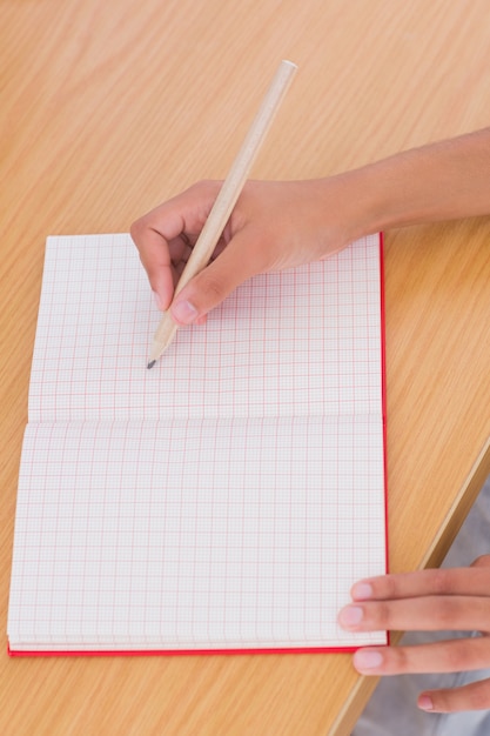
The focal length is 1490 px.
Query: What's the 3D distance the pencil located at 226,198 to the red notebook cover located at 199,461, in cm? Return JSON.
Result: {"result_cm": 13.9}
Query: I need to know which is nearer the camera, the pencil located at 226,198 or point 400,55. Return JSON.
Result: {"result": "pencil located at 226,198"}
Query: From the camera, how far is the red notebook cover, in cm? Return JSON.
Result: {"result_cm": 78.3}
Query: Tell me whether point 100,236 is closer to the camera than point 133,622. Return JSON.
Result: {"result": false}
